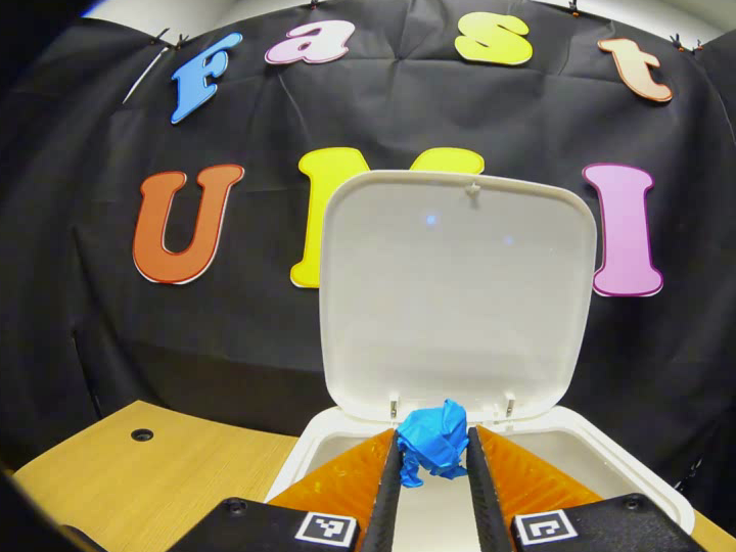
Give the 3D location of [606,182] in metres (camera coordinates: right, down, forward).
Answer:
(0.424, -0.210, 0.463)

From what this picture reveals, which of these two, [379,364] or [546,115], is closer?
[379,364]

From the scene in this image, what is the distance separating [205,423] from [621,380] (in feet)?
2.764

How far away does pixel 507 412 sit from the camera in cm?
19.9

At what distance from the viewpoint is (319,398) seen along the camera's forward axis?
0.548 m

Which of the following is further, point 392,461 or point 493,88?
point 493,88

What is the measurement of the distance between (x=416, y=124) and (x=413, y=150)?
0.227 ft

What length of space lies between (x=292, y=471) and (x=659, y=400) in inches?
27.68

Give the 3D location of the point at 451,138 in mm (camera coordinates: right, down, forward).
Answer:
(140, -291, 543)

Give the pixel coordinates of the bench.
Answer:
(146, 473)

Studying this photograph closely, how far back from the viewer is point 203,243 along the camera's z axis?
0.603 metres

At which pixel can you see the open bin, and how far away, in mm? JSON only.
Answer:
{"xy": [606, 452], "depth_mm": 126}

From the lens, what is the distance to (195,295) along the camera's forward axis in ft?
1.960

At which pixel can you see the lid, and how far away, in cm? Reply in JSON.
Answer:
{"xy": [455, 294], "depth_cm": 20.0}

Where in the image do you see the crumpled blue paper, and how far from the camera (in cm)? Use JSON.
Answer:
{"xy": [433, 441], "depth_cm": 12.5}

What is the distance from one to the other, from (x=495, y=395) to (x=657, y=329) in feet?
1.660

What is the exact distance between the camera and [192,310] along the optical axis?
1.951ft

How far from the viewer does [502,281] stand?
0.642 ft

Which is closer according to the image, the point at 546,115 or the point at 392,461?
the point at 392,461

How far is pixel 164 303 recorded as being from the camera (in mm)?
601

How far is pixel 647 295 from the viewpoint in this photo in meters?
0.436
